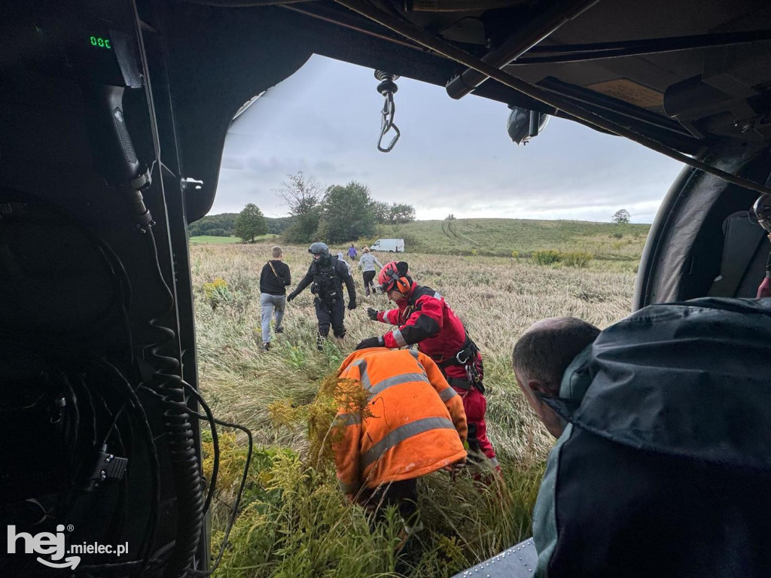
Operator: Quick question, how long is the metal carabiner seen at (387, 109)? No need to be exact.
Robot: 22 cm
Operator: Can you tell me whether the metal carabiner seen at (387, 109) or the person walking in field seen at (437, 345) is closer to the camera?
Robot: the metal carabiner
